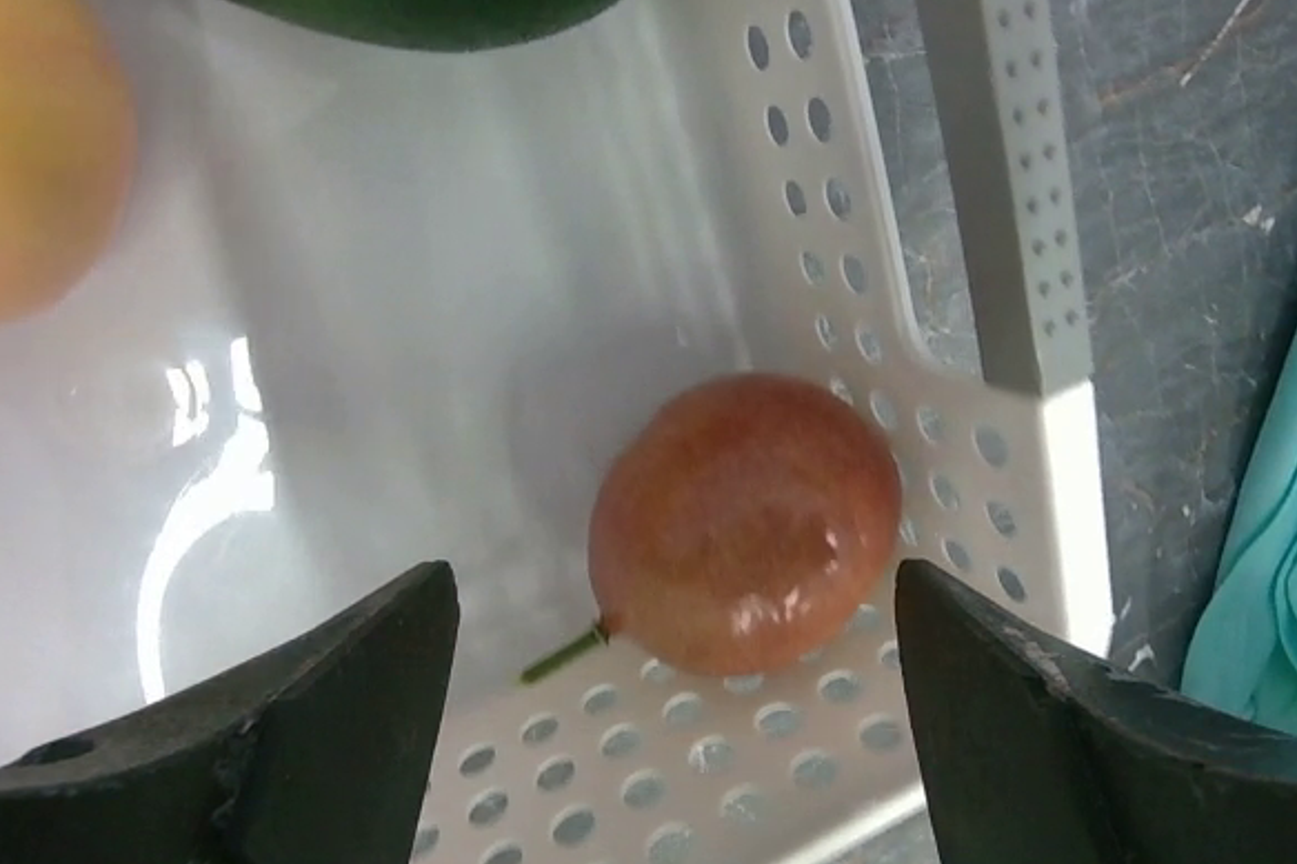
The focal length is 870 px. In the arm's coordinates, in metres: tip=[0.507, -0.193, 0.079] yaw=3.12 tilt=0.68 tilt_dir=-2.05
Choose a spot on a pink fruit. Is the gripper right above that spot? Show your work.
Pink fruit: pixel (742, 527)
Spot straight below the gripper: (649, 548)
Error right in the image ≈ 0.016 m
Error up in the image ≈ 0.004 m
Image right, in the arm's axes = (cos(yaw), sin(yaw)) = (cos(3.12), sin(3.12)) = (-1.000, 0.022)
Image up, in the arm's axes = (-sin(yaw), cos(yaw)) = (-0.022, -1.000)
Move = error right * image right + error up * image up = 0.016 * (-1.000, 0.022) + 0.004 * (-0.022, -1.000) = (-0.016, -0.004) m
Goal = tip + move = (0.507, -0.193) + (-0.016, -0.004) = (0.491, -0.197) m
Length of the move = sqrt((-0.016)^2 + (-0.004)^2) = 0.016 m
Lined up (within 0.02 m)? 0.016 < 0.02, so yes
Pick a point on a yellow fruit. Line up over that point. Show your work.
Yellow fruit: pixel (27, 129)
Spot straight below the gripper: (649, 548)
Error right in the image ≈ -0.082 m
Error up in the image ≈ 0.070 m
Image right, in the arm's axes = (cos(yaw), sin(yaw)) = (cos(3.12), sin(3.12)) = (-1.000, 0.022)
Image up, in the arm's axes = (-sin(yaw), cos(yaw)) = (-0.022, -1.000)
Move = error right * image right + error up * image up = -0.082 * (-1.000, 0.022) + 0.070 * (-0.022, -1.000) = (0.080, -0.072) m
Goal = tip + move = (0.507, -0.193) + (0.080, -0.072) = (0.587, -0.265) m
Length of the move = sqrt(0.080^2 + (-0.072)^2) = 0.108 m
Lined up already (within 0.02 m)? 0.108 >= 0.02, so no
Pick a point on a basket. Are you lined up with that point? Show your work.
Basket: pixel (405, 329)
Spot straight below the gripper: (649, 548)
Error right in the image ≈ -0.038 m
Error up in the image ≈ 0.037 m
Image right, in the arm's axes = (cos(yaw), sin(yaw)) = (cos(3.12), sin(3.12)) = (-1.000, 0.022)
Image up, in the arm's axes = (-sin(yaw), cos(yaw)) = (-0.022, -1.000)
Move = error right * image right + error up * image up = -0.038 * (-1.000, 0.022) + 0.037 * (-0.022, -1.000) = (0.037, -0.038) m
Goal = tip + move = (0.507, -0.193) + (0.037, -0.038) = (0.544, -0.231) m
Length of the move = sqrt(0.037^2 + (-0.038)^2) = 0.053 m
Lined up (within 0.02 m)? 0.053 >= 0.02, so no
